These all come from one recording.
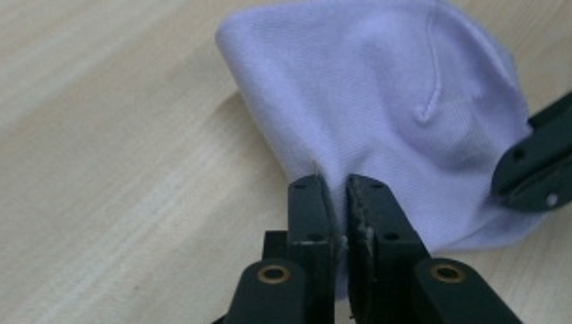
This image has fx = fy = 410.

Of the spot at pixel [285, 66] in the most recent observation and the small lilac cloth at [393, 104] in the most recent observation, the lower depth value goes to the spot at pixel [285, 66] in the most recent observation.
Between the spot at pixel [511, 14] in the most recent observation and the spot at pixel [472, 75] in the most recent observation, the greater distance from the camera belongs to the spot at pixel [511, 14] in the most recent observation.
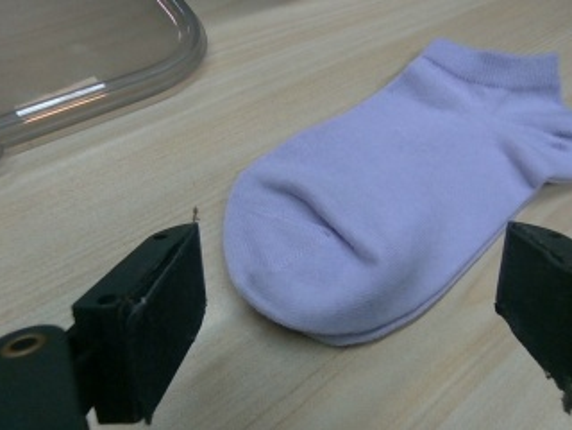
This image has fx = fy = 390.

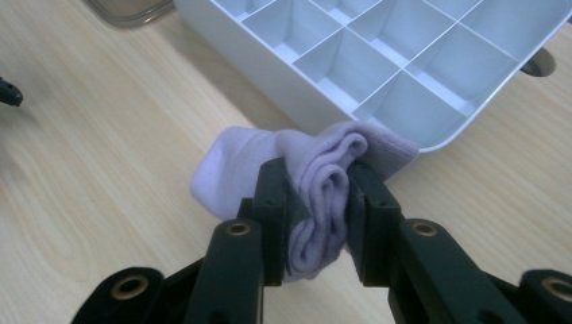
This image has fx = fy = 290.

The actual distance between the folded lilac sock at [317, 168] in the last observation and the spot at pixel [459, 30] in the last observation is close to 9.8in.
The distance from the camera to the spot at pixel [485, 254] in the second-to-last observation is 5.7in.
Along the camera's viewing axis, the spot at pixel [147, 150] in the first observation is 4.9in out.
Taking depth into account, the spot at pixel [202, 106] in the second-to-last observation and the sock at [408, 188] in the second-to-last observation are 3.7in apart.
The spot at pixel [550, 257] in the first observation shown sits 5.2in from the camera.
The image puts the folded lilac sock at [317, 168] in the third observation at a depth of 3.4in.
